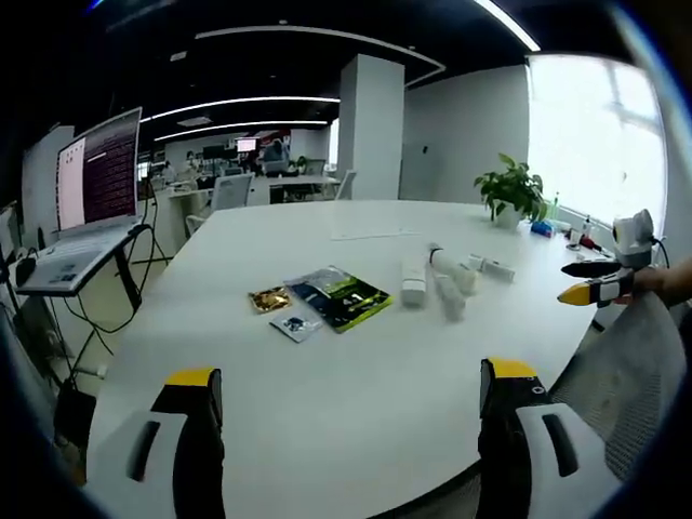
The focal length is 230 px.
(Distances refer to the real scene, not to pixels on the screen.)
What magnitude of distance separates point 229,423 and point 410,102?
4.71m

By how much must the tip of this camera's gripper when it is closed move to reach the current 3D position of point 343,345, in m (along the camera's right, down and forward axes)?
(-0.007, 0.059, 0.151)

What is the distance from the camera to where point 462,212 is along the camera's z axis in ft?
3.84

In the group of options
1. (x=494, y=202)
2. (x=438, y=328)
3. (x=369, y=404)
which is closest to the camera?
(x=369, y=404)

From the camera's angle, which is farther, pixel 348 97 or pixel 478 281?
pixel 348 97

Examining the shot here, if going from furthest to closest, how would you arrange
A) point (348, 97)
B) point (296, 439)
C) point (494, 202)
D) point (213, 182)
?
point (348, 97) → point (213, 182) → point (494, 202) → point (296, 439)

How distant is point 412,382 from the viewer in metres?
0.22

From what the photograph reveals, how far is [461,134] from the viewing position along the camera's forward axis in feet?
8.58

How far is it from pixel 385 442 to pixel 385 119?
3346 mm

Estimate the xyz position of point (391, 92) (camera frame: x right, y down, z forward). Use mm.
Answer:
(586, -2358, 2571)

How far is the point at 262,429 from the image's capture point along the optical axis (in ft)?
0.52

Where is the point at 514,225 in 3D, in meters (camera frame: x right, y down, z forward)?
(0.792, -0.164, 0.893)

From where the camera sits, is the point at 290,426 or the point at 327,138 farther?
the point at 327,138

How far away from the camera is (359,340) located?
11.22 inches

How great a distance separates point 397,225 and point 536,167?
89.27 inches

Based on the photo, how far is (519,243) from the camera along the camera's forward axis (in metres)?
0.71

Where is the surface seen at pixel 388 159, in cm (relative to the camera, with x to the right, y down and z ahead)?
(53.8, -140.6, 298.2)

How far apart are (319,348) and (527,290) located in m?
0.46

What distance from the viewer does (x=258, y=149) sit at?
179.58 inches

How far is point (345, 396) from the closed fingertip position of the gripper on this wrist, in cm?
12.1

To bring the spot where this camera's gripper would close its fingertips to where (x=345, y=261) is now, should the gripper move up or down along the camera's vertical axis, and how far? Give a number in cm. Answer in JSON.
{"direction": "up", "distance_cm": 4.6}

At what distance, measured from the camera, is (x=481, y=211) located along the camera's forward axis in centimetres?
127.6

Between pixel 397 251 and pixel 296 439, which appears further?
pixel 397 251

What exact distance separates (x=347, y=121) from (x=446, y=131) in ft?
4.89

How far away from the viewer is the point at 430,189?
338.4 centimetres

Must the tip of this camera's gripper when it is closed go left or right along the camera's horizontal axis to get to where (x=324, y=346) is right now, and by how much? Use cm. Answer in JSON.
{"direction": "left", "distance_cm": 3.0}

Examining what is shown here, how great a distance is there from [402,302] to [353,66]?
11.392 ft
